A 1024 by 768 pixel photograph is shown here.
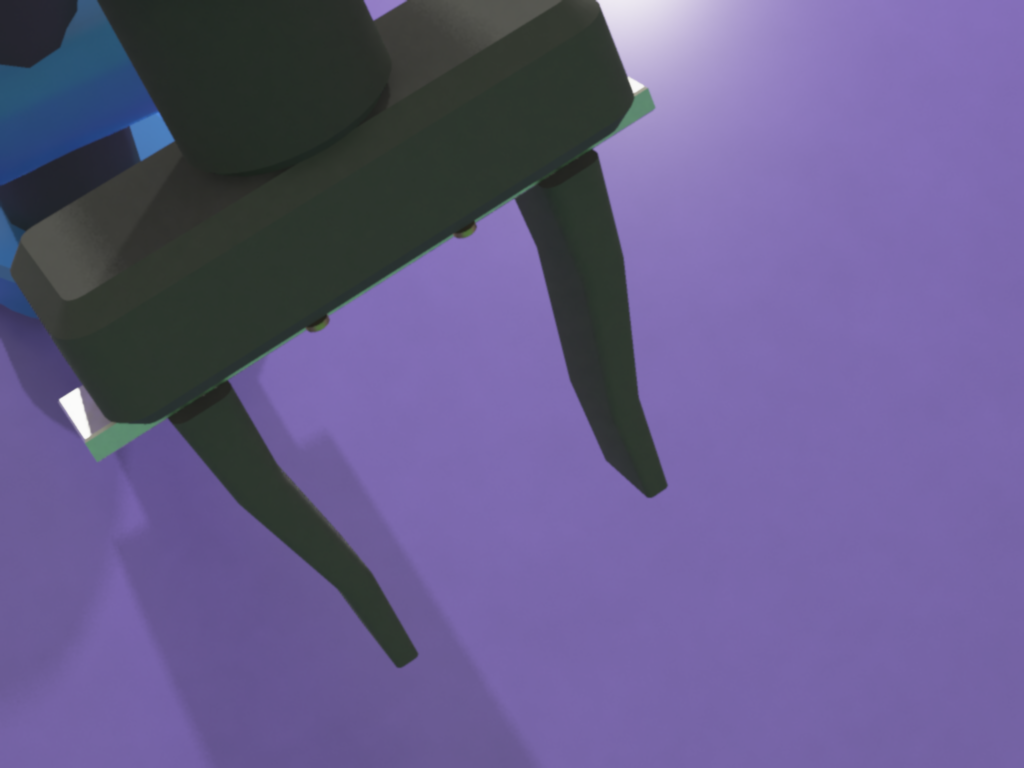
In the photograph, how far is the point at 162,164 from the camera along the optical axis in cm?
39.0

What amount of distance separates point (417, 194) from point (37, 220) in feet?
1.863

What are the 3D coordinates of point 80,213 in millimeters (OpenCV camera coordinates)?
(-82, -33, 386)

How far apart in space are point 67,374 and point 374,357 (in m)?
0.140

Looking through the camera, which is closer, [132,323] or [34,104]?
[132,323]

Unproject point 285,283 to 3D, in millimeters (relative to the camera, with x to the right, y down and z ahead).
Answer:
(-42, -19, 373)

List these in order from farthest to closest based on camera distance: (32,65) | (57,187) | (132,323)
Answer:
(57,187)
(32,65)
(132,323)

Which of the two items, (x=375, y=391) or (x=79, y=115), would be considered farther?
(x=375, y=391)

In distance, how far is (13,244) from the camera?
920 millimetres

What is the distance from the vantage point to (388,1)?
3.404 ft

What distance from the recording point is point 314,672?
836 mm

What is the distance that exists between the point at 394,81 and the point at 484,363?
536 millimetres

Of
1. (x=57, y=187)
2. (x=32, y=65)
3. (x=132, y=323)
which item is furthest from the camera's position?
(x=57, y=187)

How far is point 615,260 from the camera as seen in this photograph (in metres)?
0.418

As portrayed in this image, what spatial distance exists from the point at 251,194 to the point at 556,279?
8.7cm

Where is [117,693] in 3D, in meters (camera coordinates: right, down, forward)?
(-0.163, 0.128, 0.835)

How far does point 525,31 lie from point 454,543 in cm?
50.5

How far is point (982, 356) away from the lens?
0.904 metres

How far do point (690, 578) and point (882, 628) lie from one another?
82 mm

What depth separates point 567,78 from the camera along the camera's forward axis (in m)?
0.383

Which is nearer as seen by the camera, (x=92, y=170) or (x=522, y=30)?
(x=522, y=30)

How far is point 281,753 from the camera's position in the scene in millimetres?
817

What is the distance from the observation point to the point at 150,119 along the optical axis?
3.137 ft
